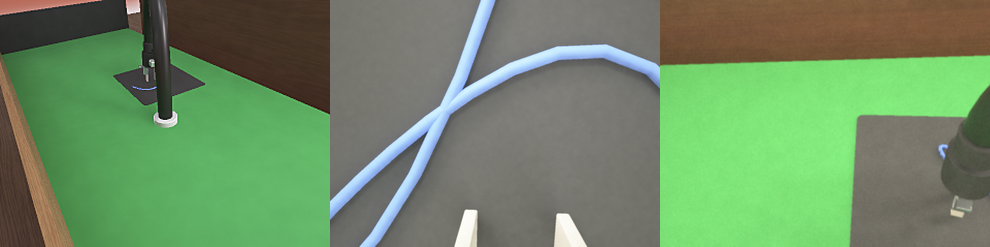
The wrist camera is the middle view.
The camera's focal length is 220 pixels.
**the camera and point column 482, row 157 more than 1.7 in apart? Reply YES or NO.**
YES

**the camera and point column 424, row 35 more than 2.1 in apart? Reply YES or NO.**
YES

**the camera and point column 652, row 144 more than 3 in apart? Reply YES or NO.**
YES

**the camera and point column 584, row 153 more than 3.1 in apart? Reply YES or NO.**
YES

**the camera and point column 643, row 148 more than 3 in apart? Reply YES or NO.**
YES

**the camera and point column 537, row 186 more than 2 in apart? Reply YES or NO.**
YES

